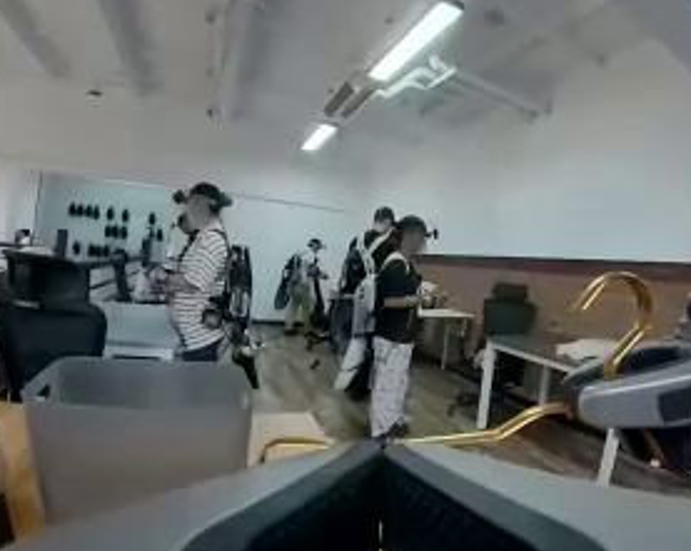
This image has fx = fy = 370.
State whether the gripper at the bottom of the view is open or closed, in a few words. It looks closed.
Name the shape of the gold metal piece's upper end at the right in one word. Hooked
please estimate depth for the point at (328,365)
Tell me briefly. 4.03m, roughly.
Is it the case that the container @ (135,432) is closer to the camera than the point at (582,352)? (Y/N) Y
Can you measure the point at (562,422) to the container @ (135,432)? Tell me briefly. The distance is about 3.41m.
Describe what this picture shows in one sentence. Several people wearing caps and backpacks stand working in a white-walled room with tables and office chairs, while a grey bin and a gold metal hanger are in the foreground.
